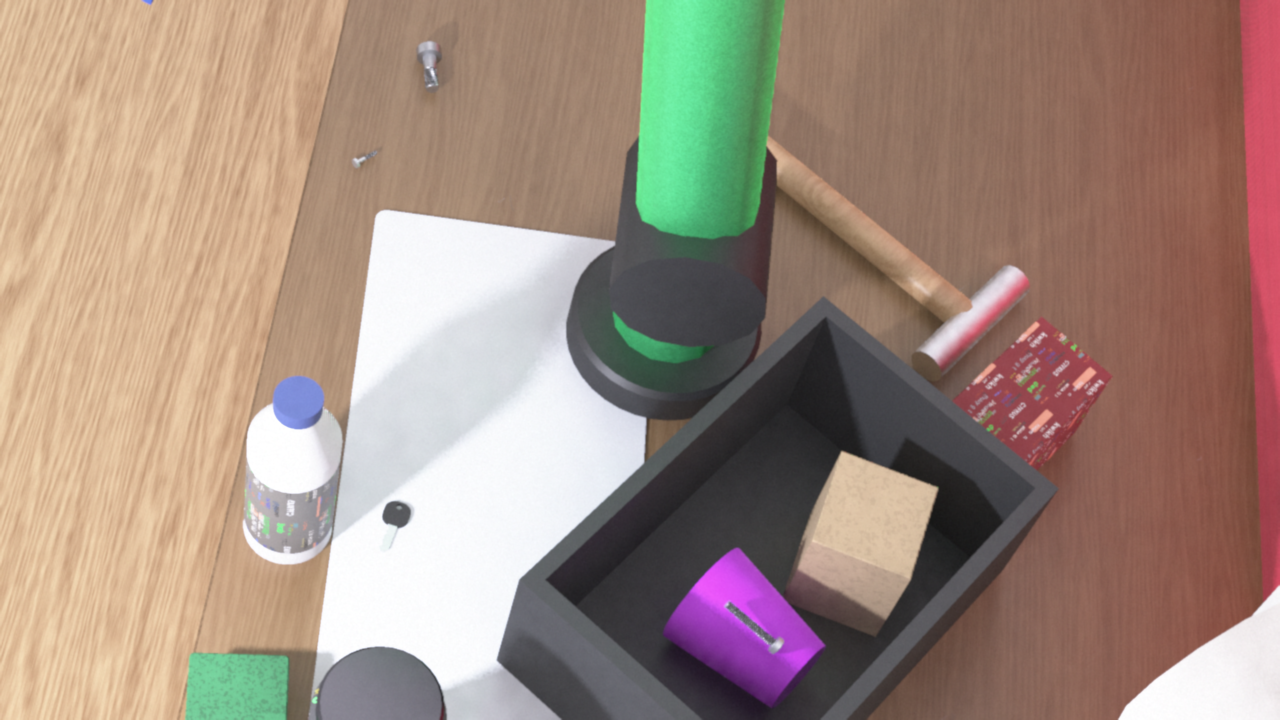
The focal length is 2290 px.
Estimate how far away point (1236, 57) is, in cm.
187.0
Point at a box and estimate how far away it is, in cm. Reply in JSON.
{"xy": [860, 544], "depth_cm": 146.4}
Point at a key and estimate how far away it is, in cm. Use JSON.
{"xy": [393, 521], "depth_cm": 151.7}
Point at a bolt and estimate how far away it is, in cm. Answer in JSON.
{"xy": [430, 61], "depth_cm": 171.0}
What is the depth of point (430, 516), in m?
1.527
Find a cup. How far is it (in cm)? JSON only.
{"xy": [737, 641], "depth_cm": 144.6}
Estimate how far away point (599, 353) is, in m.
1.574
